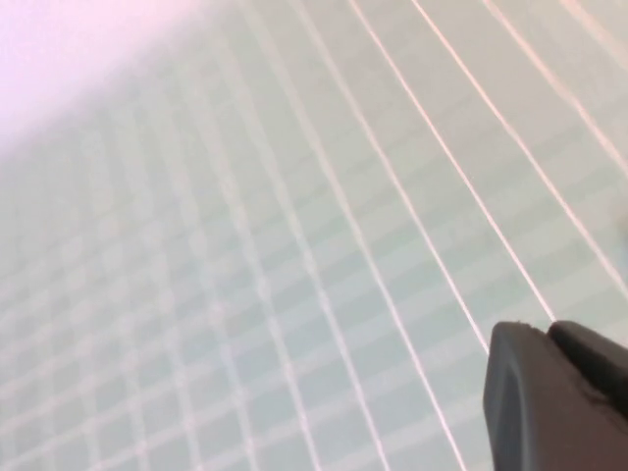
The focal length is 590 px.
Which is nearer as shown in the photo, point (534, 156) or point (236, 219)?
point (534, 156)

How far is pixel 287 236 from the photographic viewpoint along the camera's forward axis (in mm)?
523

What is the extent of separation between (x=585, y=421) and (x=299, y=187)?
47.4 centimetres

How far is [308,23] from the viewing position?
2.084ft

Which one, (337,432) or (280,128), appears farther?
(280,128)

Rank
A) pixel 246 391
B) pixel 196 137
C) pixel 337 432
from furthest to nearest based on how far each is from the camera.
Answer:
pixel 196 137 > pixel 246 391 > pixel 337 432

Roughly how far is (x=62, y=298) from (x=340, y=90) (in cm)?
35.1

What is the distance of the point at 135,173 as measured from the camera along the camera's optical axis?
64.8 centimetres

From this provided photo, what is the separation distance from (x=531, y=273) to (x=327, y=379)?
6.58 inches

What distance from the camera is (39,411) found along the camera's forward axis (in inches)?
21.77

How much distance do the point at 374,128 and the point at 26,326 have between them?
0.41 m

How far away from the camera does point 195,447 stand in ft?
1.53

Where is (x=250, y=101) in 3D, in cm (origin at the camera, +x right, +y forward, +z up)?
(-6.3, 62.2, 15.0)

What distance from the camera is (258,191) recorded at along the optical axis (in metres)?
0.56

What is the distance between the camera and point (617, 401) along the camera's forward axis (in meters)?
0.08

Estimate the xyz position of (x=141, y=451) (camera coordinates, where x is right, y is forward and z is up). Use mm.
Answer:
(-137, 485, -169)

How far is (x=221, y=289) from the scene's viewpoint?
1.732 ft

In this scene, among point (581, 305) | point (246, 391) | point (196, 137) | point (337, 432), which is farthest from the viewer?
point (196, 137)

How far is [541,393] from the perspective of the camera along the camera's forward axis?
82 millimetres

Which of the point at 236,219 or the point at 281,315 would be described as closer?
the point at 281,315

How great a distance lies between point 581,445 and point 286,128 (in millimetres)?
535

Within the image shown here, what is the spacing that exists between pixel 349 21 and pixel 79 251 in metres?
0.37

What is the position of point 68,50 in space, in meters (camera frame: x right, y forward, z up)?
(-0.261, 0.644, 0.209)
